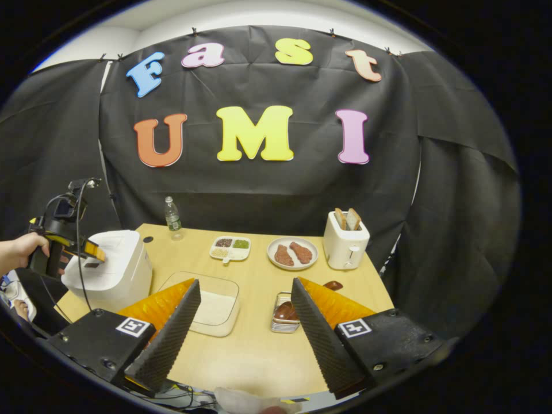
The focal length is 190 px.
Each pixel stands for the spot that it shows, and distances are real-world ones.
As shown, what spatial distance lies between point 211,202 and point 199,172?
0.590 feet

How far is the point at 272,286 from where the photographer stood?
545 mm

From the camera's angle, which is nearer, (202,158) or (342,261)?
(342,261)

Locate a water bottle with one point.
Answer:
(172,217)

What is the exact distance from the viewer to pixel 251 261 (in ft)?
2.178

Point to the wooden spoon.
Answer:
[334, 284]

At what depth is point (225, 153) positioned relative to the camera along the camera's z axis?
823mm

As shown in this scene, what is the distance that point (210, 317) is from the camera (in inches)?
15.48

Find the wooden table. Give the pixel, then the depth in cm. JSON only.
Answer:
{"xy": [250, 351], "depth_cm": 31.0}

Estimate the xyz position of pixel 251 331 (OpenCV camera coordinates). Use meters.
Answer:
(-0.047, 0.358, 0.371)

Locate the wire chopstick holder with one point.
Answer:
(286, 315)

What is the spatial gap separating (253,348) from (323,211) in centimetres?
76.7

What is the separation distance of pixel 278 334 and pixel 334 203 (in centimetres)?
73.7

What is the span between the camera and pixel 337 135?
2.685 ft

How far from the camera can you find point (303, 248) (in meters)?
0.739

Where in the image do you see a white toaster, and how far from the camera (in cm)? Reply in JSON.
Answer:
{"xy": [347, 244], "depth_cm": 57.5}

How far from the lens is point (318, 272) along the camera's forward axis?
613mm

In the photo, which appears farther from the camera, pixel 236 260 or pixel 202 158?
pixel 202 158

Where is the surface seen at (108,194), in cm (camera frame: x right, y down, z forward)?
(-88.1, -8.8, 69.5)

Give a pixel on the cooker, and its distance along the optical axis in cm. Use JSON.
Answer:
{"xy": [109, 272], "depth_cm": 27.9}

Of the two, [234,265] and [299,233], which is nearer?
[234,265]

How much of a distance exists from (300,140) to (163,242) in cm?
84.6

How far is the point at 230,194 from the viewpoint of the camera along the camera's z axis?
0.880 metres
